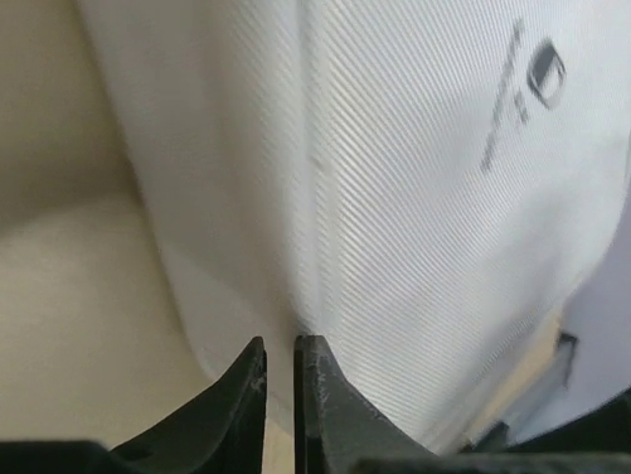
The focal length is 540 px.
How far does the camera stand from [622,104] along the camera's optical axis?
0.244 metres

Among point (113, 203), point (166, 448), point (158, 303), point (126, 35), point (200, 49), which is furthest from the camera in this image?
point (158, 303)

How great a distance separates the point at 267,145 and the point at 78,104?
8.2 centimetres

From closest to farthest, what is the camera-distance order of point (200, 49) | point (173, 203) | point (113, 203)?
1. point (200, 49)
2. point (173, 203)
3. point (113, 203)

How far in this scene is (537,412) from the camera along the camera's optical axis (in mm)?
649

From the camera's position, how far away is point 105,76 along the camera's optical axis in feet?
0.537

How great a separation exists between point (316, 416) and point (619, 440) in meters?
0.131

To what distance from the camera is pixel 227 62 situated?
11.3 centimetres

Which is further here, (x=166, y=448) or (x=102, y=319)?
(x=102, y=319)

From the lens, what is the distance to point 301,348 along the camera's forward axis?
13.0 cm

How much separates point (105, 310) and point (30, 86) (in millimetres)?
79

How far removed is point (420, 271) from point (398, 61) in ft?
0.207

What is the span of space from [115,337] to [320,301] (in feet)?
0.327

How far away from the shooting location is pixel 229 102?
0.385ft

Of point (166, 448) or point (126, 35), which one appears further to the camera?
point (126, 35)

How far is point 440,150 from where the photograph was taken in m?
0.155

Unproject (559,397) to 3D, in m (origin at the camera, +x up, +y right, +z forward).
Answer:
(-0.212, 0.323, 0.702)

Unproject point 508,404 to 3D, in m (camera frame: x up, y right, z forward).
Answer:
(-0.177, 0.204, 0.564)

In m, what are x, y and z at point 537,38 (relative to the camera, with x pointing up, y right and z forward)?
(0.063, 0.071, 0.174)

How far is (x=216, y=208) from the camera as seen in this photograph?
141 millimetres

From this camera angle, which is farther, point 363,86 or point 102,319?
point 102,319

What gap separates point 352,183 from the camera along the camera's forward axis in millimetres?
132

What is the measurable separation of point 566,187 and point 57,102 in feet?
0.641
